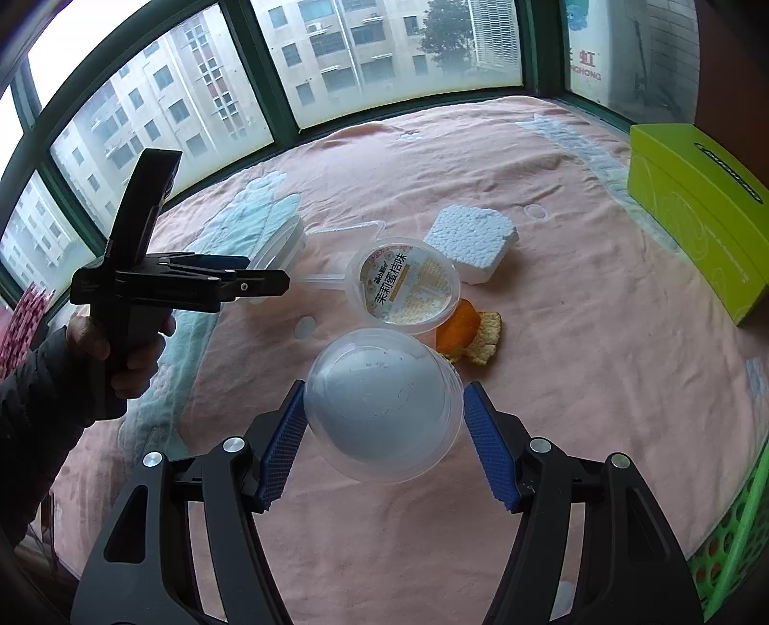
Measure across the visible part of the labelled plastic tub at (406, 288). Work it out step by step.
Real size ≈ 7.1 cm
Opposite edges: (353, 256), (450, 316)
Size in the image = sqrt((450 - 353)^2 + (316 - 256)^2) = 114 px
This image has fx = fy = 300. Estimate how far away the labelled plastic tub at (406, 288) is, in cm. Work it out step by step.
Depth = focal length * real size / size in the image = 300 * 7.1 / 114 = 18.7 cm
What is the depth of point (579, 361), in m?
0.155
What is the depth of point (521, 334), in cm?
17.7
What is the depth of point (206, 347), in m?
0.235
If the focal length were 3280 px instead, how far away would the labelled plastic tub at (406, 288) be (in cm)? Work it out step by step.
Depth = focal length * real size / size in the image = 3280 * 7.1 / 114 = 204.3 cm
